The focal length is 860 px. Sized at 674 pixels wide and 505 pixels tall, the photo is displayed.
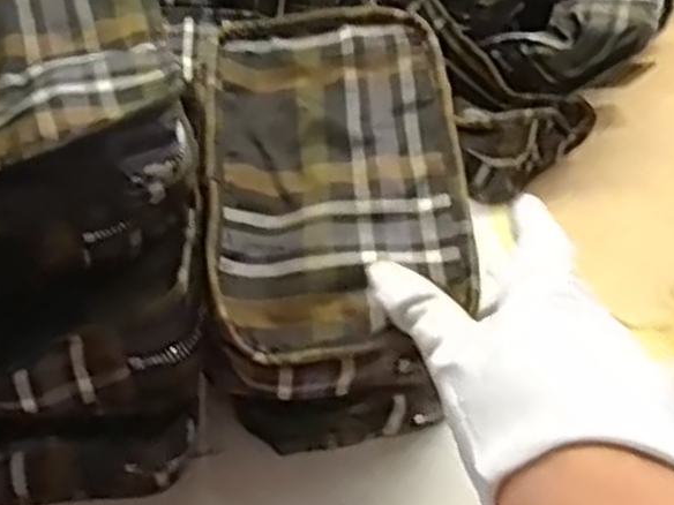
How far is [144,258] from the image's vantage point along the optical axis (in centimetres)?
41.2

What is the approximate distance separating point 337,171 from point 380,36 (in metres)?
0.087

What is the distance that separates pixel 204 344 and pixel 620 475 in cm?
18.7

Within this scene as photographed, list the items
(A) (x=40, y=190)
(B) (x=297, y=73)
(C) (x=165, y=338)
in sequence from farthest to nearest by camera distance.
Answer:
(B) (x=297, y=73) → (C) (x=165, y=338) → (A) (x=40, y=190)

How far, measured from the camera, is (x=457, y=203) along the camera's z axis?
0.414m

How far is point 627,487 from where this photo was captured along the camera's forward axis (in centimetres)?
29.2

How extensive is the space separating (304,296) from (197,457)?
13.2cm

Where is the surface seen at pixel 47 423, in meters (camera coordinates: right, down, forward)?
(-0.136, 0.080, 0.392)

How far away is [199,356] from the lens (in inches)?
16.03

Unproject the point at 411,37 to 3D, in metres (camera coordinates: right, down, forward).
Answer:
(0.038, -0.116, 0.463)

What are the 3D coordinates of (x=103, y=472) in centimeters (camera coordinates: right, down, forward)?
(-11.7, 10.9, 42.5)

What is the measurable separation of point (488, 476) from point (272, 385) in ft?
0.390

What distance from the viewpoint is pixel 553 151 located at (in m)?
0.649

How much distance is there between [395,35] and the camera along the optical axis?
1.521ft

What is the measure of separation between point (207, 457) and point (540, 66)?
1.196ft

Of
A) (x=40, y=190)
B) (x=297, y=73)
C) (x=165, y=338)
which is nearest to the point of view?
(x=40, y=190)

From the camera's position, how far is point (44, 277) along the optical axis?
382 mm

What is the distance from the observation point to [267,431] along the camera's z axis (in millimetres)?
474

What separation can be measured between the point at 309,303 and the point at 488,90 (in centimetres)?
32.6

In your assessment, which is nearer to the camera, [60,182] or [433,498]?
[60,182]

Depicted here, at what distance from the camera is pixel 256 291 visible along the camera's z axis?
0.404 m

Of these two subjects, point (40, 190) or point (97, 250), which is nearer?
point (40, 190)
